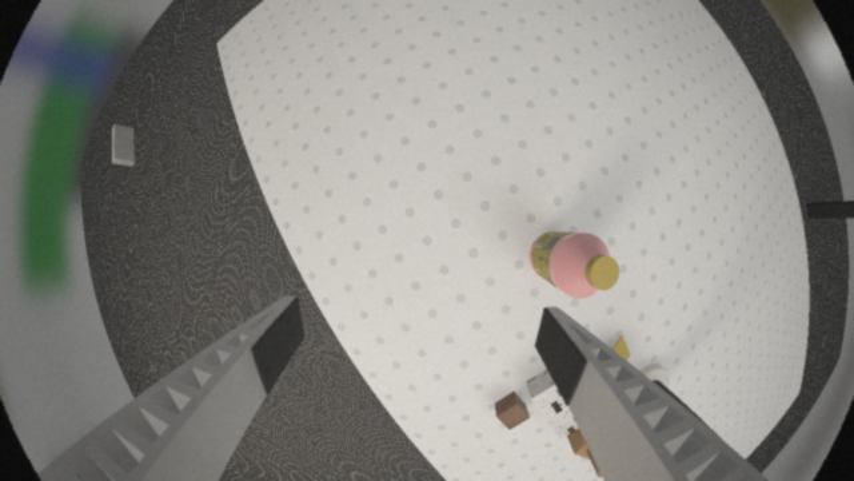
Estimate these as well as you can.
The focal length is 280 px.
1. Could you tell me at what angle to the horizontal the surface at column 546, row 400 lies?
~1°
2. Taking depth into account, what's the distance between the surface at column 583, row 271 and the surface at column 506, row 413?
~25.9cm
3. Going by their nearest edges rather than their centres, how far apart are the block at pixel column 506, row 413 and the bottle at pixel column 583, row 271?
~18.4cm
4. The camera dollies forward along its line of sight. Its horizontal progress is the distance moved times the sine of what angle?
~8°
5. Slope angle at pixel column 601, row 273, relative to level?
~0°
